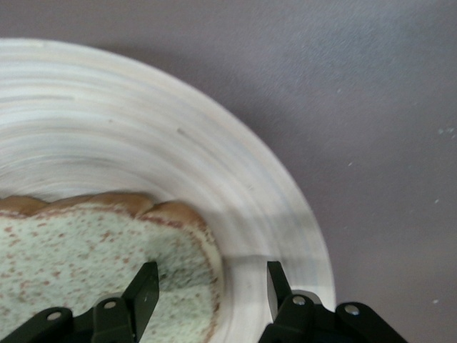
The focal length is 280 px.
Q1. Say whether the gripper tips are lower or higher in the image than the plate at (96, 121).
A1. lower

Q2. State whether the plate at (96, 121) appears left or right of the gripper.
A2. left

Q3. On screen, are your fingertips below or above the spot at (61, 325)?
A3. above

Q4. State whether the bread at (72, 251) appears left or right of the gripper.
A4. left

